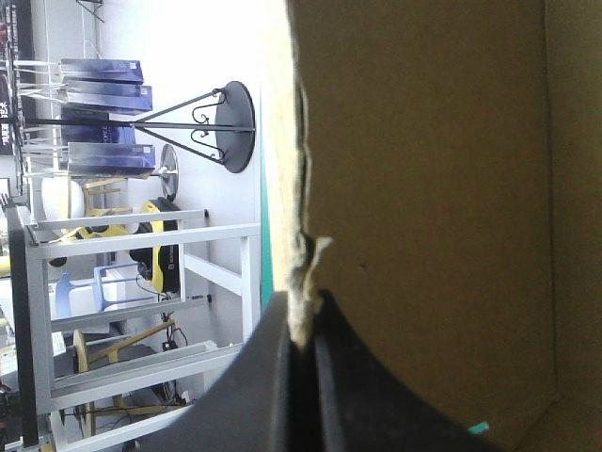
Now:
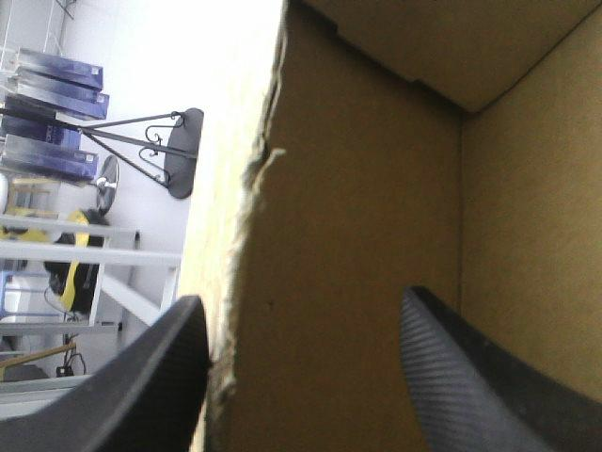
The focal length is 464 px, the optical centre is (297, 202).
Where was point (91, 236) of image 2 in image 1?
[165, 222]
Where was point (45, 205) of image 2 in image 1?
[119, 202]
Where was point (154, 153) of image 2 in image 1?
[205, 134]
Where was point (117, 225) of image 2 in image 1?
[186, 208]
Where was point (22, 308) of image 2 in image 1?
[120, 296]
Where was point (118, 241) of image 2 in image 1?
[190, 222]
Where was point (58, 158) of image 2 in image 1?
[119, 156]
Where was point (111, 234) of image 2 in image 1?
[182, 217]
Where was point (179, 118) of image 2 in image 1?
[220, 94]
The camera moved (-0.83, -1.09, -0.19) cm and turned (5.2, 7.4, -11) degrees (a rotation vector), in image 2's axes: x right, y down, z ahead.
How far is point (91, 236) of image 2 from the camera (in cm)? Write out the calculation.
In image 1: (165, 222)
Lens distortion: small
Without the rotation = (165, 222) rotated by (-5.2, -7.4, 11) degrees = (91, 233)
Disparity in y = 233 - 236 = -3 px, too small to triangulate
Depth by eye ~ 305.0 cm
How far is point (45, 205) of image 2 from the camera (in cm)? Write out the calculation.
In image 1: (119, 202)
Lens distortion: small
Without the rotation = (119, 202) rotated by (-5.2, -7.4, 11) degrees = (46, 203)
Disparity in y = 203 - 205 = -2 px, too small to triangulate
Depth by eye ~ 386.1 cm
